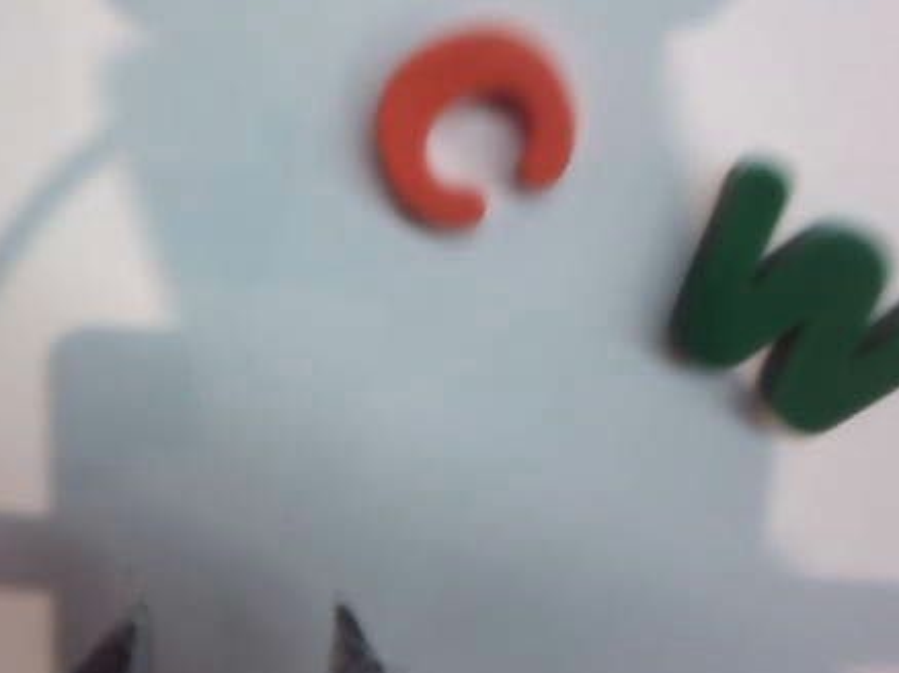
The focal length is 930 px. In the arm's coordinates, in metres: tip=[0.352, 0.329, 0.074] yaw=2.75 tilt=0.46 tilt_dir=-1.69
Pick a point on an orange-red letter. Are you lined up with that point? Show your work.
Orange-red letter: at (473, 124)
Where the gripper would land: (295, 502)
Error right in the picture: about 0.023 m
Error up in the picture: about 0.052 m
Picture right, in the arm's axes = (cos(yaw), sin(yaw)) = (cos(2.75), sin(2.75)) = (-0.924, 0.382)
Picture up, in the arm's axes = (-sin(yaw), cos(yaw)) = (-0.382, -0.924)
Move = error right * picture right + error up * picture up = 0.023 * (-0.924, 0.382) + 0.052 * (-0.382, -0.924) = (-0.041, -0.039) m
New position = tip + move = (0.352, 0.329) + (-0.041, -0.039) = (0.311, 0.290) m
Length of the move = sqrt((-0.041)^2 + (-0.039)^2) = 0.057 m
Lined up (within 0.02 m)? 0.057 >= 0.02, so no
